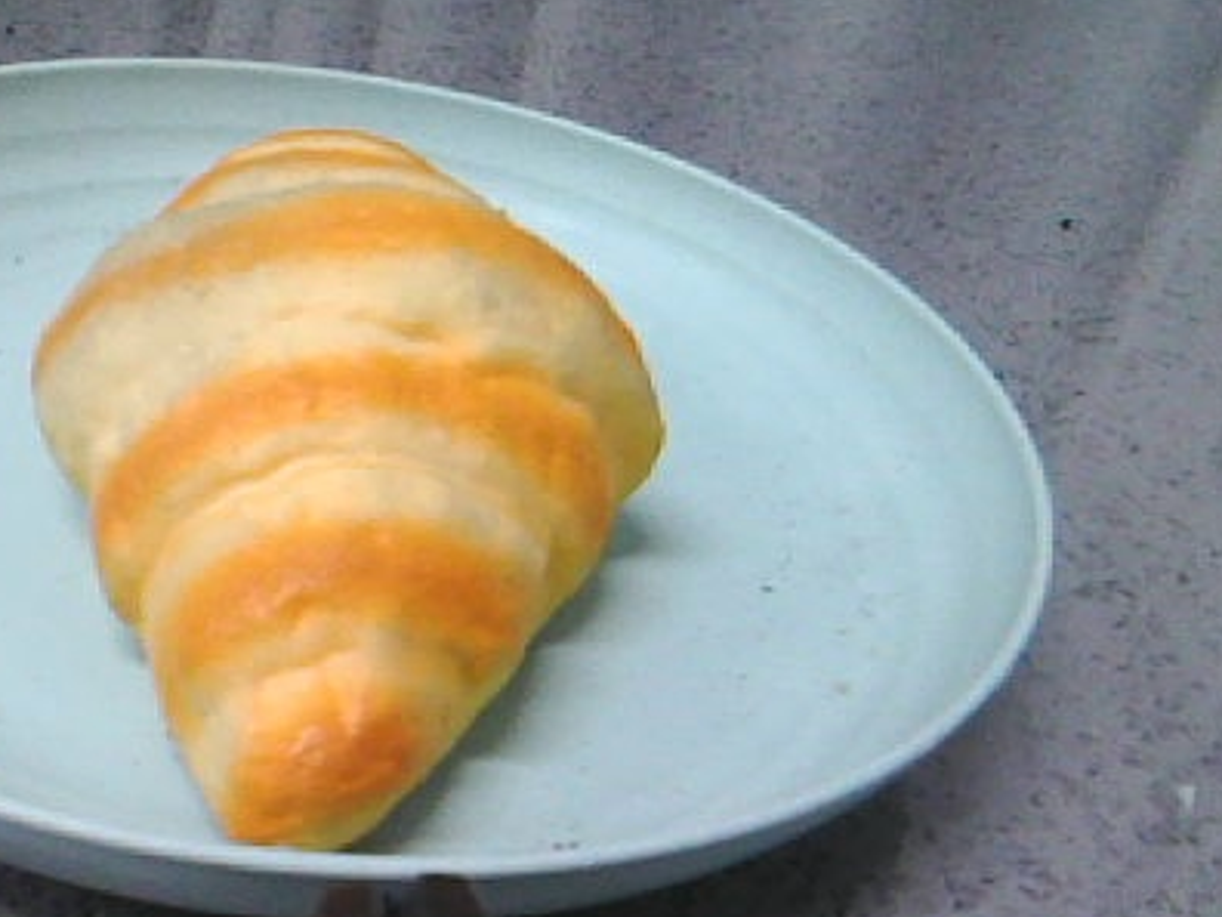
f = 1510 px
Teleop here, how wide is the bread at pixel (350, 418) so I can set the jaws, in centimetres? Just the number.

7.6

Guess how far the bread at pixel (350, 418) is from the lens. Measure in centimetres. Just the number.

17.7

